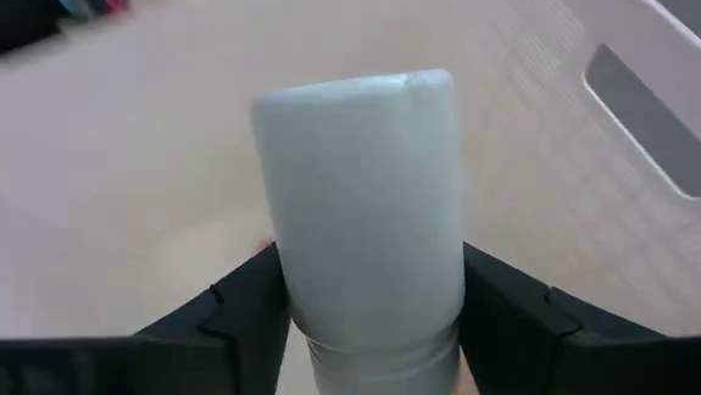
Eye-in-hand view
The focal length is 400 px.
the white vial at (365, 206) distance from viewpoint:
74 mm
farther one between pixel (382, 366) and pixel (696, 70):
pixel (696, 70)
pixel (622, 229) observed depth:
225 mm
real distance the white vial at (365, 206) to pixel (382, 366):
35 mm
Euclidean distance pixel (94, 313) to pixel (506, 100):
313 mm
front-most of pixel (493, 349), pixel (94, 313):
pixel (493, 349)
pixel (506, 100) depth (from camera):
274 mm
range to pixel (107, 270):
256 mm
